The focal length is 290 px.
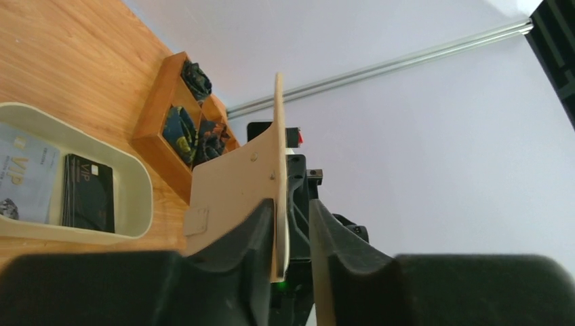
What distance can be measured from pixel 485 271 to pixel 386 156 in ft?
2.873

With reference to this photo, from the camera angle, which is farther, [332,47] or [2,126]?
[332,47]

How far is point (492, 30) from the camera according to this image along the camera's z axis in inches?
34.17

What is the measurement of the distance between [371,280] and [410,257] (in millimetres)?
13

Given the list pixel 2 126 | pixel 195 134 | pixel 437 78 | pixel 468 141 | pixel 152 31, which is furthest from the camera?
pixel 437 78

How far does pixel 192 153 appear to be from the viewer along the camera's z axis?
1.609 ft

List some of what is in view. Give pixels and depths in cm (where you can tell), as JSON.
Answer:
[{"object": "card holder", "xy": [231, 187]}, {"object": "grey-blue card", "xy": [27, 173], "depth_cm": 25.8}, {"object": "black card", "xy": [88, 193], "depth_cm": 31.8}]

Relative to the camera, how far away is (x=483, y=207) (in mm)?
789

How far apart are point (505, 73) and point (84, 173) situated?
3.448 feet

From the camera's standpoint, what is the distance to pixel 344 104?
3.051ft

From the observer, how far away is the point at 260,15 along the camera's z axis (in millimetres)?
624

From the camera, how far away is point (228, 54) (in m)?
0.718

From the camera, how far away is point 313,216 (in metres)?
0.117

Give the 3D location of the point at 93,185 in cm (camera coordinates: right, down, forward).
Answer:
(-22.5, 2.2, 32.7)

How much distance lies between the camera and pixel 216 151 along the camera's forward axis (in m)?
0.570

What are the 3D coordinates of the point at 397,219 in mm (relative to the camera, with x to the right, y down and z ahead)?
(297, 150, 827)

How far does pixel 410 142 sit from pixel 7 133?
2.812ft

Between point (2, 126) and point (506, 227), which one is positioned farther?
point (506, 227)
